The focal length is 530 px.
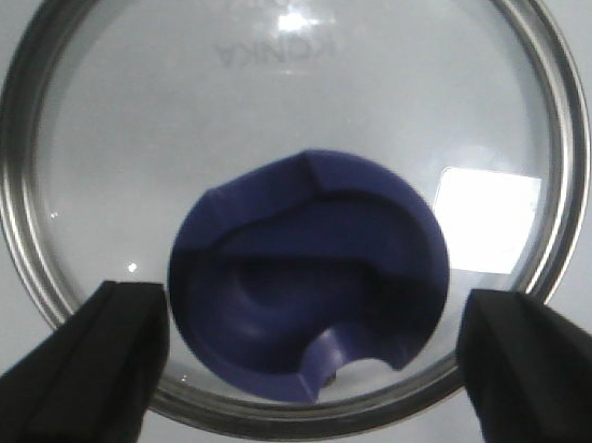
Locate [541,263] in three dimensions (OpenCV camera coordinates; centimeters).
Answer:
(8.2, 1.4, 17.6)

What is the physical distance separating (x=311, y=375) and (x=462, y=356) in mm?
36

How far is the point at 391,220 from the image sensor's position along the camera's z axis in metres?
0.12

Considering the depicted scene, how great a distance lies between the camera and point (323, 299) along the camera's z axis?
0.410 feet

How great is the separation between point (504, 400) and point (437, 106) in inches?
3.95

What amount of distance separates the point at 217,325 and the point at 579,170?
4.75 inches

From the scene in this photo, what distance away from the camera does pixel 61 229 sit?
17.4 centimetres

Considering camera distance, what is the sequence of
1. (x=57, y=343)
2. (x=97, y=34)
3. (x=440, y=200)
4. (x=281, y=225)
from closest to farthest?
(x=57, y=343) → (x=281, y=225) → (x=97, y=34) → (x=440, y=200)

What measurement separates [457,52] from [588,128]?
0.151ft

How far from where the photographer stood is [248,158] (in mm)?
167

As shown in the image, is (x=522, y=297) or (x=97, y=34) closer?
(x=522, y=297)

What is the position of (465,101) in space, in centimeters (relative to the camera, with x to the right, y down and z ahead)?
(5.2, -3.7, 16.1)

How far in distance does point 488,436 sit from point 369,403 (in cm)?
10.9

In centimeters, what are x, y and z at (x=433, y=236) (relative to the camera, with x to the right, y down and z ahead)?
(3.0, 0.3, 11.6)

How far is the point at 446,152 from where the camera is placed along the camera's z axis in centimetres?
16.7

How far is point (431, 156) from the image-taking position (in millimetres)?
167

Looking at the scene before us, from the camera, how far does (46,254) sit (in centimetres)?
17.1

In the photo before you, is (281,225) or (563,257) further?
(563,257)

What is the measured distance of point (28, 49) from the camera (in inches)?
5.88

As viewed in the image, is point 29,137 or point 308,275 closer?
point 308,275

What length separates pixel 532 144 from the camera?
16.6 centimetres

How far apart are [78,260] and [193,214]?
0.08 m

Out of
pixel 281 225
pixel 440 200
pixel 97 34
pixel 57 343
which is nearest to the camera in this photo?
pixel 57 343
